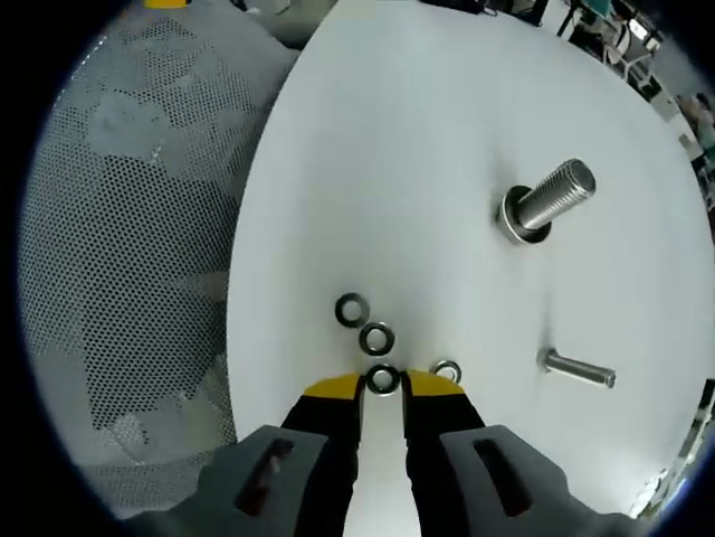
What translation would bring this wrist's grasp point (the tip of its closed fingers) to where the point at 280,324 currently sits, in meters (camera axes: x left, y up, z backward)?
(0.067, 0.023, -0.002)

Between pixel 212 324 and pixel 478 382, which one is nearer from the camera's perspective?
pixel 478 382

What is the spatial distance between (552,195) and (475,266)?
0.061 m

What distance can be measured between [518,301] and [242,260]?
0.175 metres

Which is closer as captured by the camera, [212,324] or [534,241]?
[534,241]

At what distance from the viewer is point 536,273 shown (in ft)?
0.410

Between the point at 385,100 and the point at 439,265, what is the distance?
13.4cm

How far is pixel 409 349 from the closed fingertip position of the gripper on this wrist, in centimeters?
1.4

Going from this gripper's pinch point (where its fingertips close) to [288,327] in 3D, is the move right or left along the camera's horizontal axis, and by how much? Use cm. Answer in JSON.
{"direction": "left", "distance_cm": 6.1}

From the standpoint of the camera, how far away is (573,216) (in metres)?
0.129

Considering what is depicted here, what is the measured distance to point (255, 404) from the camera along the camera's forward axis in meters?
0.123

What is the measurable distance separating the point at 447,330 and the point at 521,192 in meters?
0.091

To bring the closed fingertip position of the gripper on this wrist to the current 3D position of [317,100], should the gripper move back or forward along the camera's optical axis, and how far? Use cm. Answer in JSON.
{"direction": "forward", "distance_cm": 2.8}

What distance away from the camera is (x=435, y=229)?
0.436ft

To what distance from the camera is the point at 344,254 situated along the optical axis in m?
0.134

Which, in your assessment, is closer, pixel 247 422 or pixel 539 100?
pixel 247 422

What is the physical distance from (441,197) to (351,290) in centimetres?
7.7

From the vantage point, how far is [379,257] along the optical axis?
0.434ft

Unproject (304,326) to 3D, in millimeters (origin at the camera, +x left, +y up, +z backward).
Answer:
(40, -32, -129)

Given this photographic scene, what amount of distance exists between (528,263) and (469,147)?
8.8 cm

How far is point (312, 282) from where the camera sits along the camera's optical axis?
0.132 m

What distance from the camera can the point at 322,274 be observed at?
0.436 feet

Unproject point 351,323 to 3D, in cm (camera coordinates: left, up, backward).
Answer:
(1.3, -3.0, -12.7)

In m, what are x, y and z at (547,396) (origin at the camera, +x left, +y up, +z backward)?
(-0.117, -0.086, -0.111)

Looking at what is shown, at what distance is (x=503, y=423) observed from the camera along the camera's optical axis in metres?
0.112
